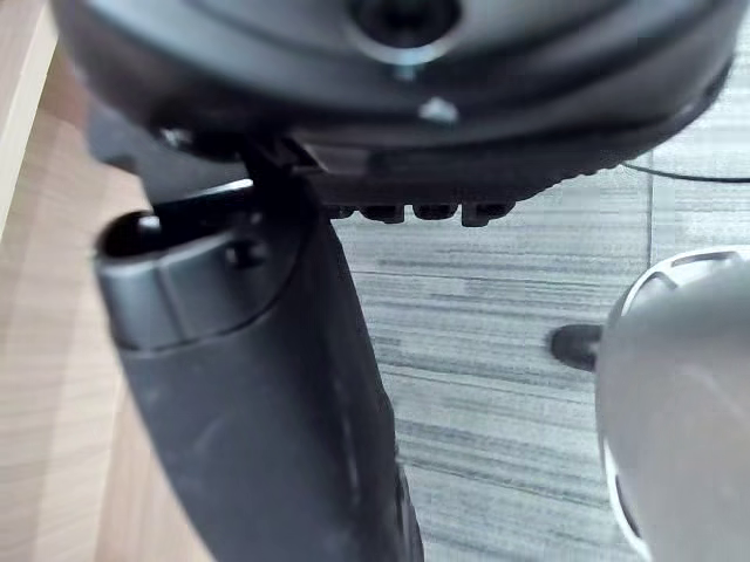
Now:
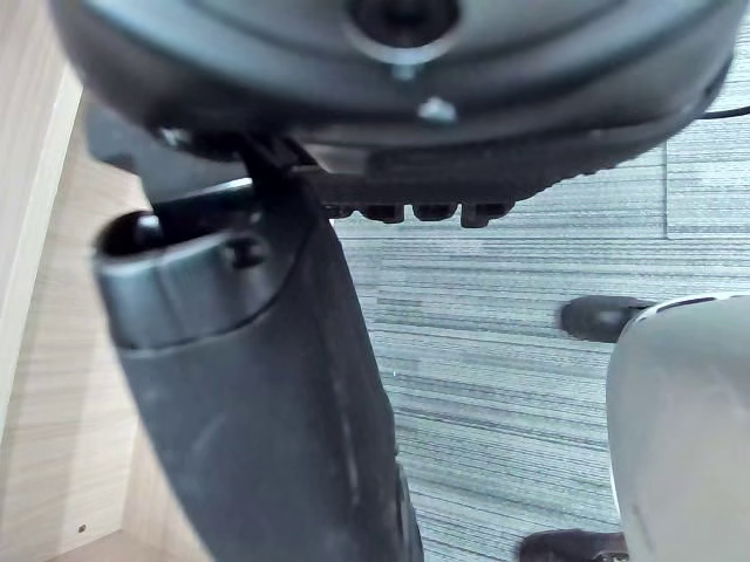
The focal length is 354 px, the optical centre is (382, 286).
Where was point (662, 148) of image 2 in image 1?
[647, 193]
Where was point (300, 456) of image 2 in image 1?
on the gripper
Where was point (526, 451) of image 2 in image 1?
[505, 501]
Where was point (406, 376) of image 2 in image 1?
hidden
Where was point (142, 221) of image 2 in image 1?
on the gripper
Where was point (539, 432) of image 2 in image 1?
[518, 482]
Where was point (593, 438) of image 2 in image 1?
[572, 490]
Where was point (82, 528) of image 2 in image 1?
out of view
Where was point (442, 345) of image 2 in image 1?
[421, 387]
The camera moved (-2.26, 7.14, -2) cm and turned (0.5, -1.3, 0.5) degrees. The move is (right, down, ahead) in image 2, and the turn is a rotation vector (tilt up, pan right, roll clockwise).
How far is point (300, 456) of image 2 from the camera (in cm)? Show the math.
Same point in image 1: it moves with the camera, so can't triangulate
Depth by eye ≈ 5.0 cm
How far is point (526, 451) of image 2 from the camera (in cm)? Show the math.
Same point in image 1: (505, 501)
Lens distortion: small
Without the rotation = (505, 501) rotated by (-0.5, 1.3, -0.5) degrees = (517, 506)
Parallax in y = 506 - 451 = 55 px
Pixels from centre = 506 - 286 = 220 px
Depth = (focal length * move down - pixels from centre * move ahead) / parallax = (354 * 7.14 - 220 * (-2)) / 55 = (2527.56 - (-440)) / 55 = 2967.56 / 55 = 54.0 cm
